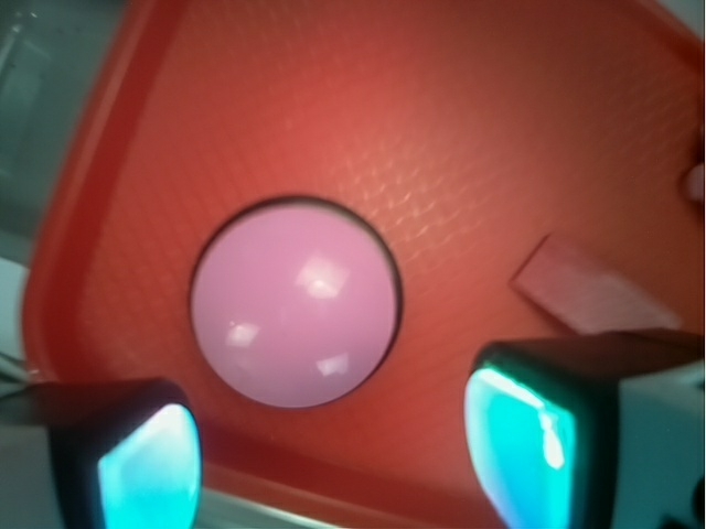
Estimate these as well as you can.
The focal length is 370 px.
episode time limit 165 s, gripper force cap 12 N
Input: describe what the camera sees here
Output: A glossy pink round object and a pinkish rectangular block sit on a red textured tray, with two gripper fingers glowing cyan at the bottom of the frame.
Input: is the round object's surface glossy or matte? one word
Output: Glossy
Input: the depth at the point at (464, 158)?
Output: Roughly 16.2 centimetres.
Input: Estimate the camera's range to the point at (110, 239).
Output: Roughly 15.4 centimetres.
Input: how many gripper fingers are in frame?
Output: Two
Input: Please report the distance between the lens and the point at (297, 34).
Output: Roughly 15.9 centimetres.
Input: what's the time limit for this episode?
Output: 165 s
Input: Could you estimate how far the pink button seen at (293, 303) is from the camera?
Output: Roughly 12.4 centimetres.
